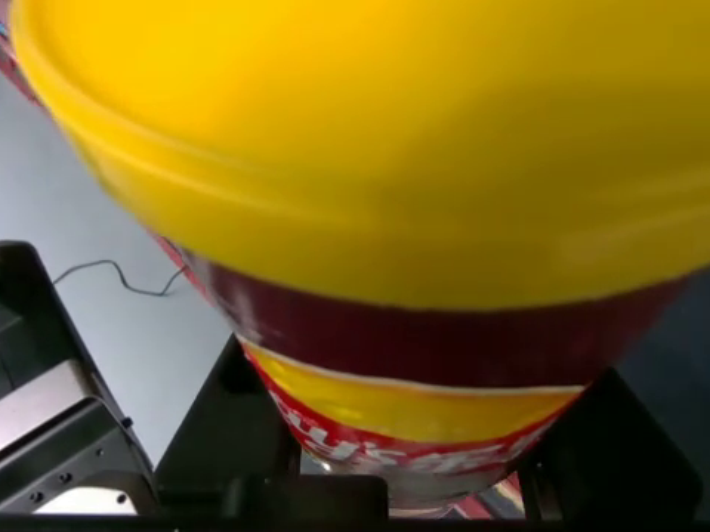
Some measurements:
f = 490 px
[request] Estimate the distance between the camera and the spot at column 0, row 188. Answer in a sentence.
[reply] In this image, the depth of the spot at column 0, row 188 is roughly 177 centimeters.
[request] Tell me the distance between the camera and the spot at column 704, row 451. Answer in a sentence.
[reply] The z-distance from the camera to the spot at column 704, row 451 is 22 centimeters.
[request] Camera-to-spot at column 19, row 209 range? Answer in a sentence.
[reply] In this image, the depth of the spot at column 19, row 209 is roughly 170 centimeters.
[request] Find the depth of the spot at column 22, row 222. Answer in a sentence.
[reply] Along the camera's viewing axis, the spot at column 22, row 222 is 166 centimeters out.
[request] What is the direct line distance between the spot at column 22, row 222 and the spot at column 19, row 209? Answer in a sentence.
[reply] As the crow flies, the spot at column 22, row 222 to the spot at column 19, row 209 is 7 centimeters.
